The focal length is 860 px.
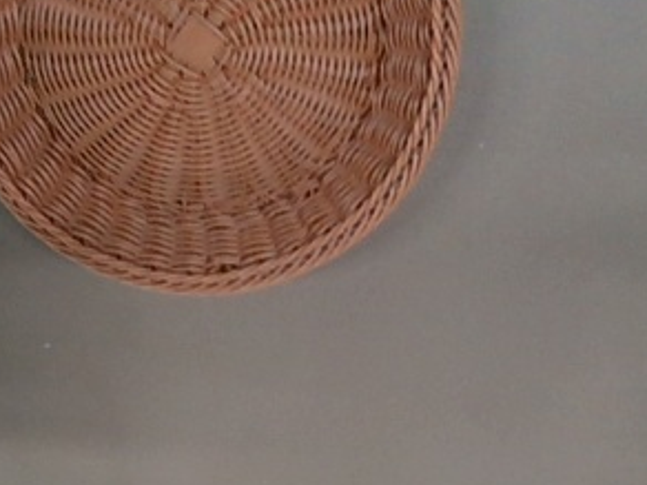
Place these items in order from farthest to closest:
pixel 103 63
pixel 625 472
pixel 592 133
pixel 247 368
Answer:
1. pixel 625 472
2. pixel 247 368
3. pixel 592 133
4. pixel 103 63

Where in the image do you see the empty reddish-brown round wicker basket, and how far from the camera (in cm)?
[198,21], 51.7 cm

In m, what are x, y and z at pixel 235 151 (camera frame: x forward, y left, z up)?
(0.548, 0.057, 0.057)

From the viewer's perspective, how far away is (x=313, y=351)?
24.26 inches

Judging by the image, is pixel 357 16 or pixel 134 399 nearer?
pixel 357 16

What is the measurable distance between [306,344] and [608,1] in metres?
0.285

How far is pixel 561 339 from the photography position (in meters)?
0.622

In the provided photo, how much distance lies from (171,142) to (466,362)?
25.9 centimetres

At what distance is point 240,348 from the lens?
613mm

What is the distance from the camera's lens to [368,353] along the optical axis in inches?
24.36

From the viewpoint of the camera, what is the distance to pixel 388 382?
628 mm

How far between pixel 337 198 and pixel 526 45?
14.4 cm

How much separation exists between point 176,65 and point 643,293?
344 mm

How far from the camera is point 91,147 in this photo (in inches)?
21.22

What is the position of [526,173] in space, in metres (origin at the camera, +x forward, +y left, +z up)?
(0.577, -0.126, 0.042)

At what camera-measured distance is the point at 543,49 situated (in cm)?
54.9

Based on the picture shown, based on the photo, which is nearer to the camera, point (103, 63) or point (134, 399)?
point (103, 63)

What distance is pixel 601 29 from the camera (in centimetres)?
54.7
